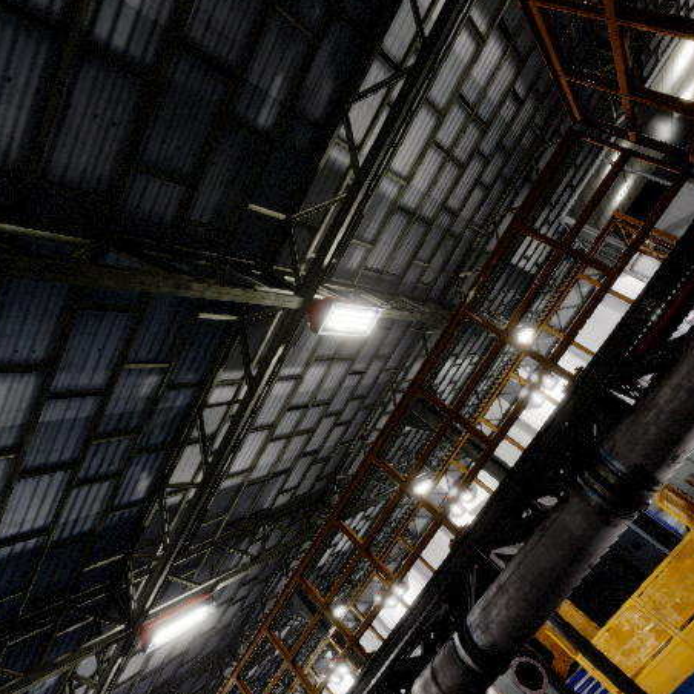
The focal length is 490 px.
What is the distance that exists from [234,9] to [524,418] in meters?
26.1

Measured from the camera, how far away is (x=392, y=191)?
31.7 ft

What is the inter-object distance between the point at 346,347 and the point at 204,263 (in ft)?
18.5

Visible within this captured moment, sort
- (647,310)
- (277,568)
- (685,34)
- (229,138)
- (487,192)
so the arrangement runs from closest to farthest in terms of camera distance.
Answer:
(685,34) < (647,310) < (229,138) < (487,192) < (277,568)

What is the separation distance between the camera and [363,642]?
3355 centimetres

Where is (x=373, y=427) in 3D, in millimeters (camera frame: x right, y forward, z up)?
(859, 16756, -2670)

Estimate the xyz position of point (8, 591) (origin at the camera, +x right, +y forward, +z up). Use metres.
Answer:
(-5.75, 8.27, -4.12)

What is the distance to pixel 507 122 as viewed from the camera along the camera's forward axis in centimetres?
1146

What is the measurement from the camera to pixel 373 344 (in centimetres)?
1315

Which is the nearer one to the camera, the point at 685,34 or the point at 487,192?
the point at 685,34

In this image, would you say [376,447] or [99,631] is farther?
[99,631]

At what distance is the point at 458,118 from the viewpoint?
9.90 m

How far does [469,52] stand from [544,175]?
557 cm

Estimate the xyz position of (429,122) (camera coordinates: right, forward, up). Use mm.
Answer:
(1545, 9240, 4304)

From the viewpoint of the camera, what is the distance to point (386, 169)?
9000 millimetres

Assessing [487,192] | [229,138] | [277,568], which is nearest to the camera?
[229,138]

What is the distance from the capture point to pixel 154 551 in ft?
36.2

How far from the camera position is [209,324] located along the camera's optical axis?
26.5ft

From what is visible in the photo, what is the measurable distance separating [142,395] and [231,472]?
13.9ft

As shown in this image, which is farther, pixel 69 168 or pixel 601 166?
pixel 601 166

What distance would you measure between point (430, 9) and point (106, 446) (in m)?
8.66

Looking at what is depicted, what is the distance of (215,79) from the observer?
5.67 m

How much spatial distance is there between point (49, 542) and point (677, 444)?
9.02 metres
